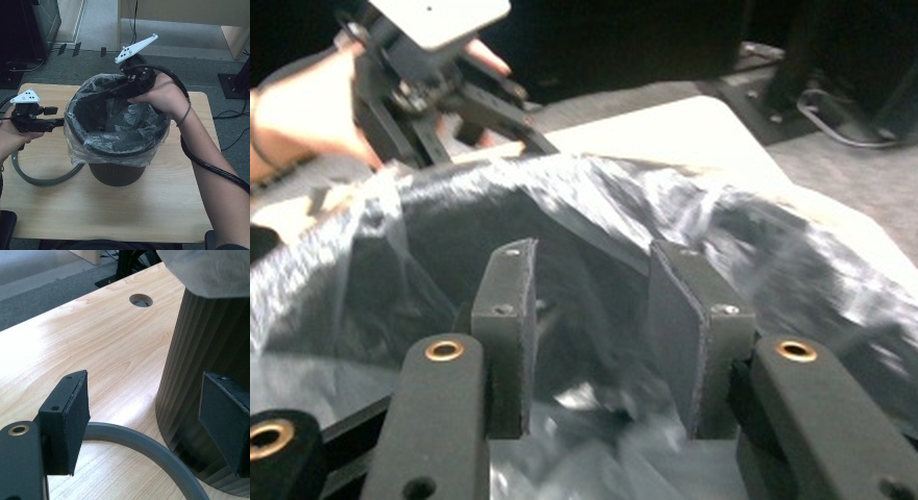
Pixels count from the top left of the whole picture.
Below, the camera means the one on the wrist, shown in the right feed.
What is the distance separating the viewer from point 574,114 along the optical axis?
1.426 m

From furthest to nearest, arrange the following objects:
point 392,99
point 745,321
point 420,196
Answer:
point 392,99, point 420,196, point 745,321

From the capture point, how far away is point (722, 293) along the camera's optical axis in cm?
8.4

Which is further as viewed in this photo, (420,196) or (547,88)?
(547,88)

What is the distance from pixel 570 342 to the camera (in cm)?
23.0

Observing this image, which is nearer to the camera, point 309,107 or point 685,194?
point 685,194

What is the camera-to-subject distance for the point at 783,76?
1495 mm

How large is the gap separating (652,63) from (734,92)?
1.351 feet

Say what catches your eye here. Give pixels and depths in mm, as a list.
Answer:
- bag (321, 303): 159 mm

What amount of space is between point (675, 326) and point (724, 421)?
0.064 ft

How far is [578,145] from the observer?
563mm

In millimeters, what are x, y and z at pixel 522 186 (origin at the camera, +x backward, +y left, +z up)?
(-173, 24, 24)

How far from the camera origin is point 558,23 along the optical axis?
116.1 centimetres

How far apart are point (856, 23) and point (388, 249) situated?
1.523m

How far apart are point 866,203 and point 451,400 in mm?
1553

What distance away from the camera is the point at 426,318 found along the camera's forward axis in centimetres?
19.3

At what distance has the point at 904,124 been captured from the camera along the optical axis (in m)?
1.355

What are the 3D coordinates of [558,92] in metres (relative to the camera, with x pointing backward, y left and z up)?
(-1.351, 0.080, 0.471)
